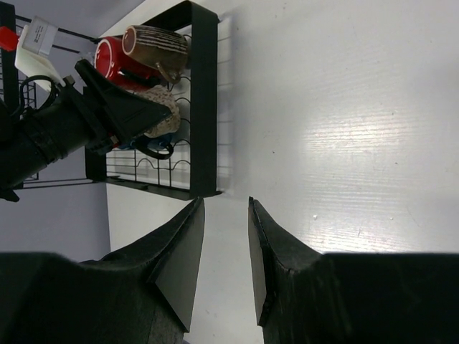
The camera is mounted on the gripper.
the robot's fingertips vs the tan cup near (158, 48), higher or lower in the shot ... lower
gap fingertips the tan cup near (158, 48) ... 36 cm
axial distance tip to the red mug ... 34 cm
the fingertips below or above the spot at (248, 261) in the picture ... above
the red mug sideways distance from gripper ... 18 cm to the left
